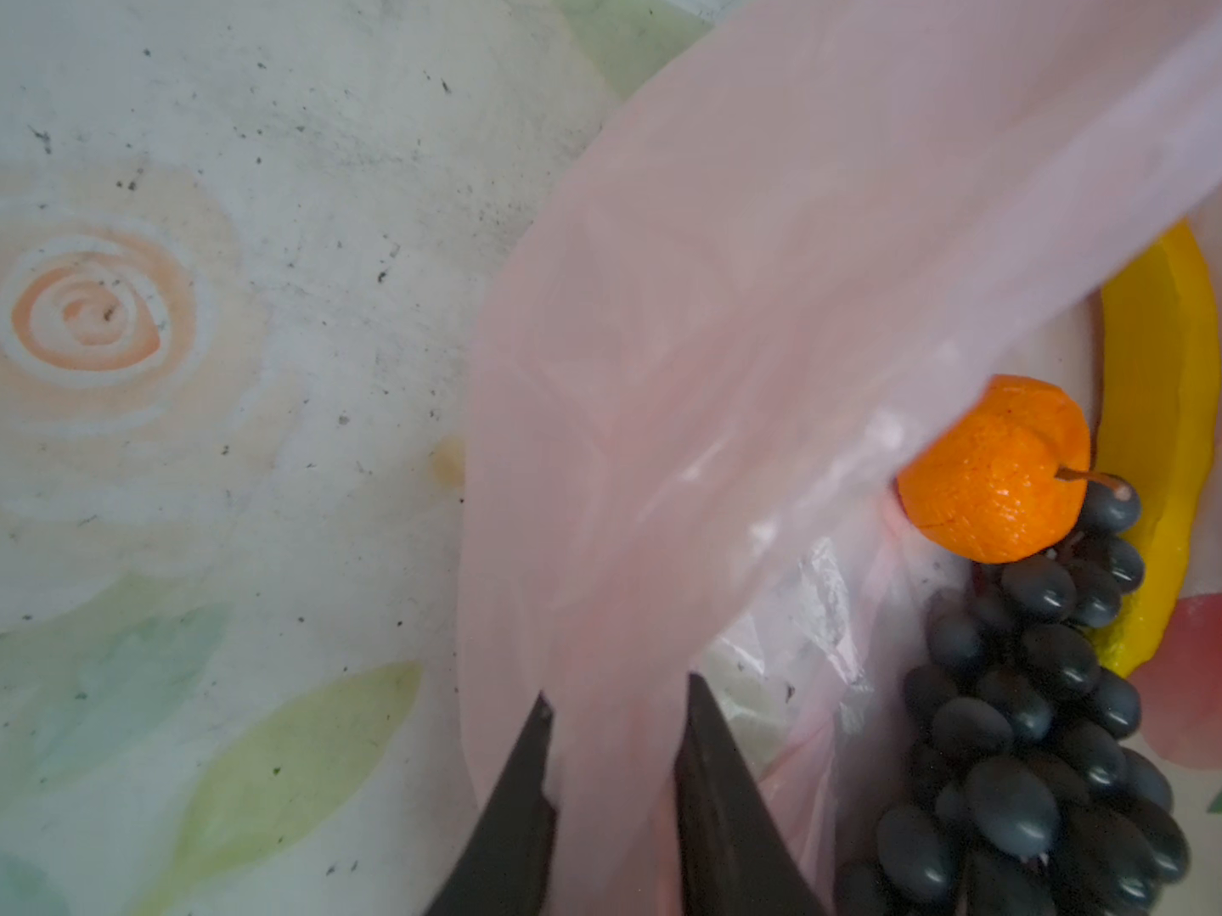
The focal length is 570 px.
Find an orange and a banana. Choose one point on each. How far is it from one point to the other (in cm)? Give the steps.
Orange: pixel (989, 503), depth ≈ 16.0 cm
Banana: pixel (1159, 394), depth ≈ 20.7 cm
Difference in the image plane ≈ 9.5 cm
Depth difference = 20.7 - 16.0 = 4.7 cm
Total distance = sqrt(difference in the image plane^2 + depth difference^2) = sqrt(9.5^2 + 4.7^2) = 10.6 cm
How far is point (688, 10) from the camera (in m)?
0.195
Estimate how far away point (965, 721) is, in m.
0.152
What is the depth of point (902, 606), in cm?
18.3
